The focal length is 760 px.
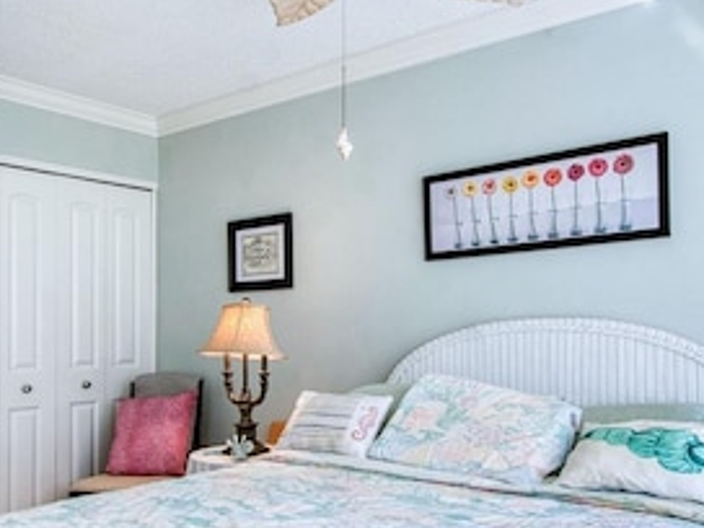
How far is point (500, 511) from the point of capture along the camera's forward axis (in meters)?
2.11

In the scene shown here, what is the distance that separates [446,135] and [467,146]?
0.38ft

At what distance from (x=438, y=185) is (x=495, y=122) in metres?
0.35

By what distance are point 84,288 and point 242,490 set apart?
2153 mm

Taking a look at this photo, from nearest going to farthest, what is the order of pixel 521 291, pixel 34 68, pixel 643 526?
pixel 643 526
pixel 521 291
pixel 34 68

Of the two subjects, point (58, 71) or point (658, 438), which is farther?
point (58, 71)

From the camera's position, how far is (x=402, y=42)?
3.41m

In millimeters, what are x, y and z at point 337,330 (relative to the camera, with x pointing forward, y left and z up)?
(3656, 75, -324)

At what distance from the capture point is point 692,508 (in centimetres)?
203

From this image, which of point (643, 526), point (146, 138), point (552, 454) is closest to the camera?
point (643, 526)

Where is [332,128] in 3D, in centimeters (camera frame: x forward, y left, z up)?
(372, 10, 66)

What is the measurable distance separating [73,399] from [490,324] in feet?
7.67

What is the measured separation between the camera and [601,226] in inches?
113

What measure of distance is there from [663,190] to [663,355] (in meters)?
0.58

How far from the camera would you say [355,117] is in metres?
3.62

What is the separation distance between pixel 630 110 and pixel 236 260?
2118 millimetres

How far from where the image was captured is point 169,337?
173 inches

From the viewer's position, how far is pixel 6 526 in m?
1.87

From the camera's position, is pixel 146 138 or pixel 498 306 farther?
pixel 146 138

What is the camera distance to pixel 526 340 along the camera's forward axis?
2975 mm

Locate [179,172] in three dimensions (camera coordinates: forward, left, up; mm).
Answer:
(4419, 1017, 534)

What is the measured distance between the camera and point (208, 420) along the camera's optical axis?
414 cm

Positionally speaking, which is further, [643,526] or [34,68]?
[34,68]
